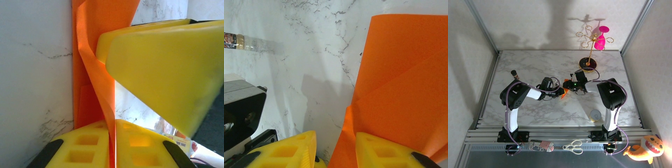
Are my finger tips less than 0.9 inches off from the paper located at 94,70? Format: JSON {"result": false}
